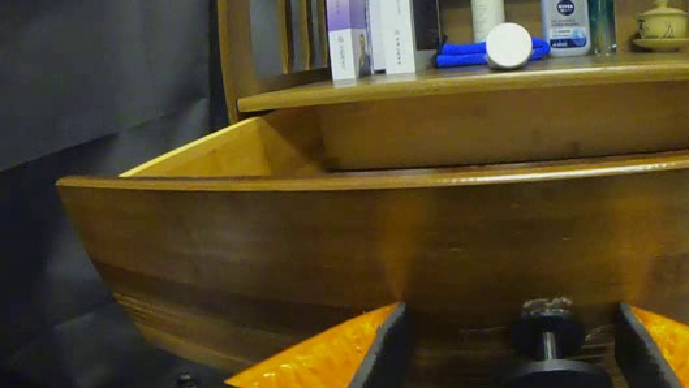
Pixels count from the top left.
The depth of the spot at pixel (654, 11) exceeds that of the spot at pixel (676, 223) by 281 mm.
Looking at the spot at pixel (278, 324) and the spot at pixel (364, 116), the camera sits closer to the spot at pixel (278, 324).
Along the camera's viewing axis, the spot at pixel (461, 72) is 333 mm out.
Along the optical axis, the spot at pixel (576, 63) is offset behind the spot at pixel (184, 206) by 125 mm.
